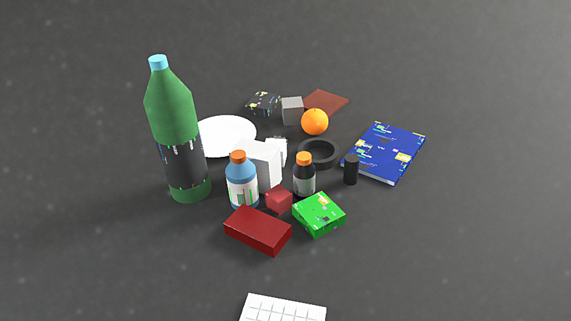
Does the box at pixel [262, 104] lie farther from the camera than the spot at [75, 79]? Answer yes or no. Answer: no
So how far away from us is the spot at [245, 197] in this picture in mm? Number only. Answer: 799
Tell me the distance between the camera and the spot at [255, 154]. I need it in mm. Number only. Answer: 814
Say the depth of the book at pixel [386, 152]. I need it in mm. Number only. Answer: 932
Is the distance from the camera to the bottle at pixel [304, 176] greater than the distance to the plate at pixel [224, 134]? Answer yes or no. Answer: no
